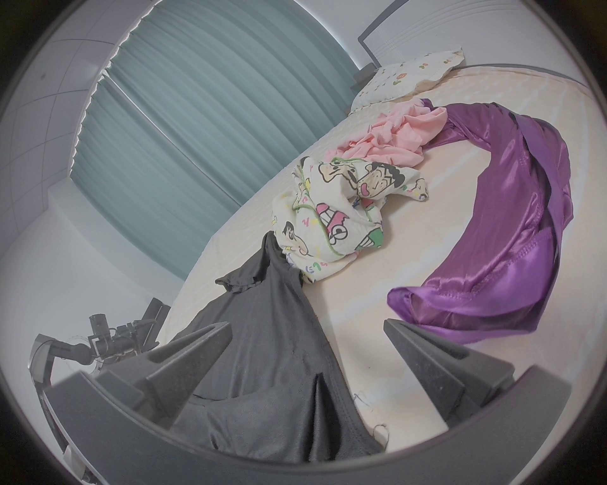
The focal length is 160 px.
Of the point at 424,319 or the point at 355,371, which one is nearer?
the point at 424,319

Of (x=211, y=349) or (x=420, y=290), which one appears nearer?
(x=211, y=349)

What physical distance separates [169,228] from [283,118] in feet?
6.03

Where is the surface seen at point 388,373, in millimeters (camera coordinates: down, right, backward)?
(96, 62, -91)

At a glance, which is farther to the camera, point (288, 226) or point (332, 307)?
point (288, 226)

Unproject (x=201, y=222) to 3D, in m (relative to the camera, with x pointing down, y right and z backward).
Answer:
(-0.235, -1.207, -1.741)

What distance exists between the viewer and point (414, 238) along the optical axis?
148 millimetres

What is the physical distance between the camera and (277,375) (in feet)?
0.46

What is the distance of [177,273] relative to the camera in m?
2.21

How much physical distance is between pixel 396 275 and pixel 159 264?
2.97 m

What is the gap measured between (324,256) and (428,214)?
0.409ft

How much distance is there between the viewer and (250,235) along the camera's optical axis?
535 millimetres

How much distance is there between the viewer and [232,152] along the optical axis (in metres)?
1.31

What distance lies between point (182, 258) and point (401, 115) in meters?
2.70

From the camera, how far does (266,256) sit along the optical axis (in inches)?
12.08

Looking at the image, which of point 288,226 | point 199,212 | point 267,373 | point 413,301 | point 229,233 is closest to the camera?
point 413,301

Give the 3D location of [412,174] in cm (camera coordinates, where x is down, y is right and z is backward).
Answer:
(-7.6, 12.3, -15.6)

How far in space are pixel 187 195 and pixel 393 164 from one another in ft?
6.43

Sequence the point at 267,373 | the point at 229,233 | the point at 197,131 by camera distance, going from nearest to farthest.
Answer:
the point at 267,373
the point at 229,233
the point at 197,131

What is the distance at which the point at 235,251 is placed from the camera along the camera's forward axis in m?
0.53

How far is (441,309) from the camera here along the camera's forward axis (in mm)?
73

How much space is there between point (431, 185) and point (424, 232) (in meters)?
0.08

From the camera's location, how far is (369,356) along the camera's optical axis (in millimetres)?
110
